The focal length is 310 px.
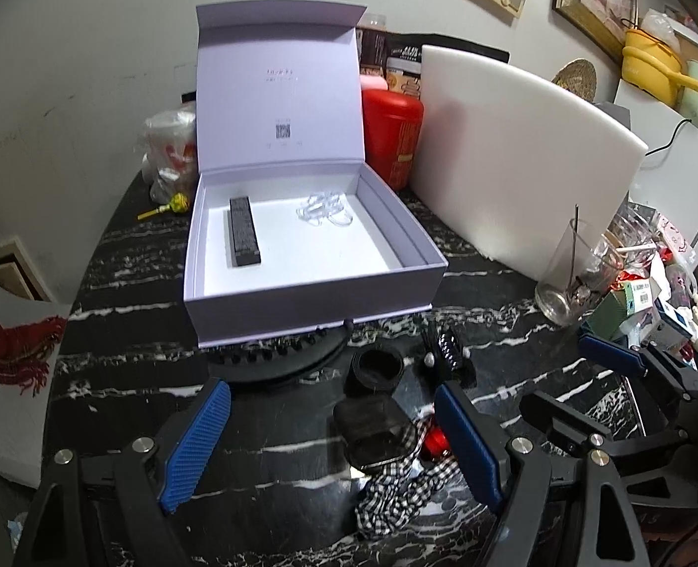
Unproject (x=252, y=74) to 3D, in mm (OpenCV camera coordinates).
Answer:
(-121, -277, 316)

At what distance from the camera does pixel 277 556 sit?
0.427 feet

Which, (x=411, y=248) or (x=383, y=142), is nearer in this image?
(x=411, y=248)

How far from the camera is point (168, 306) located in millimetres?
258

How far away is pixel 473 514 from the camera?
161mm

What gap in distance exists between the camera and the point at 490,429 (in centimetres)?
7.6

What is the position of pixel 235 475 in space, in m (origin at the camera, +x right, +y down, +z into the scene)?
(-0.075, 0.130, 0.166)

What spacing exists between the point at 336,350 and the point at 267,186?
0.821 feet

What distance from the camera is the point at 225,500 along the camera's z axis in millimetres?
152

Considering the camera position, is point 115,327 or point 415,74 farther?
point 415,74

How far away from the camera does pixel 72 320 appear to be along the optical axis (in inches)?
8.70

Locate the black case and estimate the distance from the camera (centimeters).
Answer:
(374, 433), 16.7 centimeters

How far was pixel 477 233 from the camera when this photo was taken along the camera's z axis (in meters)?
0.383

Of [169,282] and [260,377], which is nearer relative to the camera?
[260,377]

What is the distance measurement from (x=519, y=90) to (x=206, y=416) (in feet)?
1.288

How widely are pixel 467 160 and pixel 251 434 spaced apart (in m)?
0.384

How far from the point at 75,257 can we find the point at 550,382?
0.960 m

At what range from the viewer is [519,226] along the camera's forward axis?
1.107 ft
